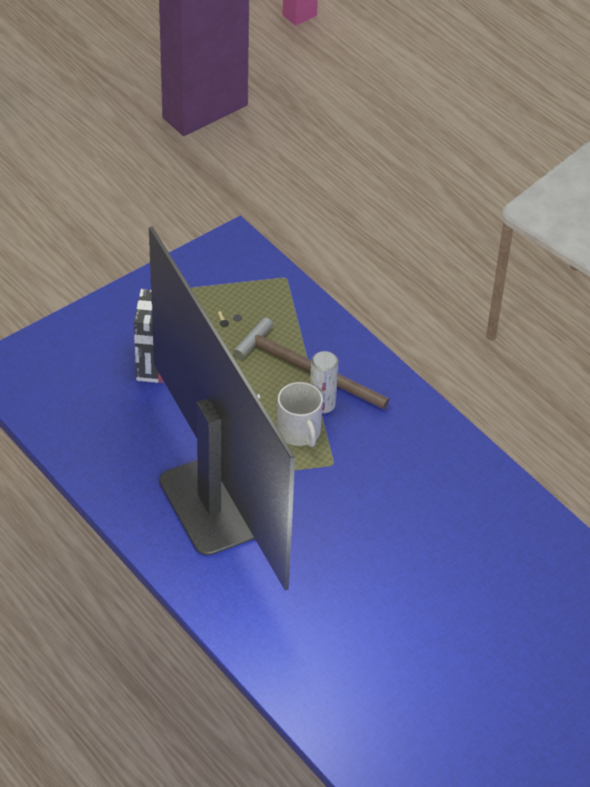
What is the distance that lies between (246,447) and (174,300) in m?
0.33

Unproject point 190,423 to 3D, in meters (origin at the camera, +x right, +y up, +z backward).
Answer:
(-0.201, -0.057, -3.641)

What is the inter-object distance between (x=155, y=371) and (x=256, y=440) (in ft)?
2.01

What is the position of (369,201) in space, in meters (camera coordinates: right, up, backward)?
(0.219, 0.560, -5.543)

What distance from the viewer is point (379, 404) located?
3.81 m

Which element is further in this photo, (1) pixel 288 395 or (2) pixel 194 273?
(2) pixel 194 273

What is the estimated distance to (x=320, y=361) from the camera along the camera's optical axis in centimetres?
372.4

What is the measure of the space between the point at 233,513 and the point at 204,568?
13.4cm

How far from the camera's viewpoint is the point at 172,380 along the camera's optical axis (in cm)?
366.2

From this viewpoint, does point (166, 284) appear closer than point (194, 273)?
Yes

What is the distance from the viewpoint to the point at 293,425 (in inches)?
146.10

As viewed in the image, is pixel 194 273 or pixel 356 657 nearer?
pixel 356 657

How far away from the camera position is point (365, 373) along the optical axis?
3.89 m

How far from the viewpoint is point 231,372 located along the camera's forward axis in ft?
10.76

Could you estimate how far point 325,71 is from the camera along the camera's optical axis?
5.93 metres

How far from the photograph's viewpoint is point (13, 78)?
5.87m

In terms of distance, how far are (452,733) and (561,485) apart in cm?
162.0

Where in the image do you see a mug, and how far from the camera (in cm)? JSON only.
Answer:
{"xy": [299, 413], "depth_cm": 380.5}

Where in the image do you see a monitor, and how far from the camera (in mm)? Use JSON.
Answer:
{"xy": [225, 427], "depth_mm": 3424}
